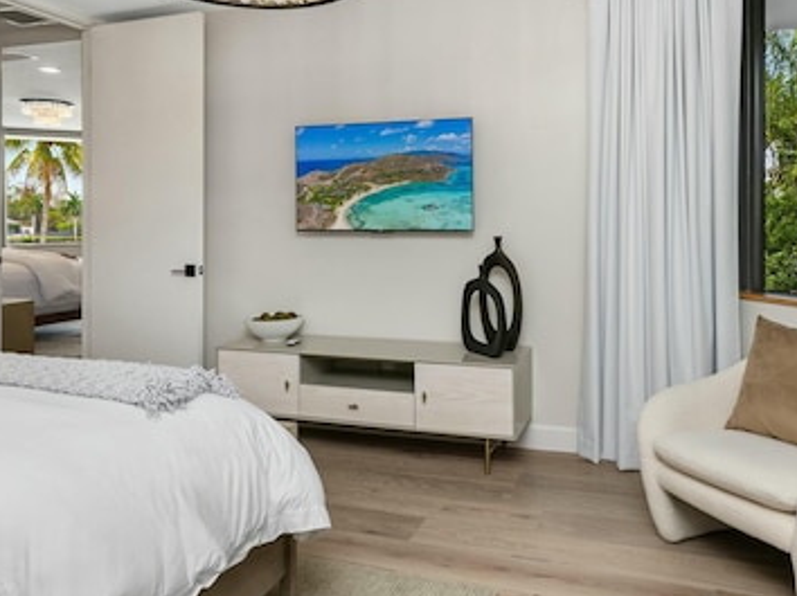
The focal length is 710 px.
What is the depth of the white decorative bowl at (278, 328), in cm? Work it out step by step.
Edge pixels: (247, 328), (303, 324)
True span: about 29.8 cm
Apparent span = sqrt((303 - 247)^2 + (328 - 324)^2) = 56 px
Distance from the camera = focal length * true span / apparent span = 710 * 29.8 / 56 = 377.8 cm
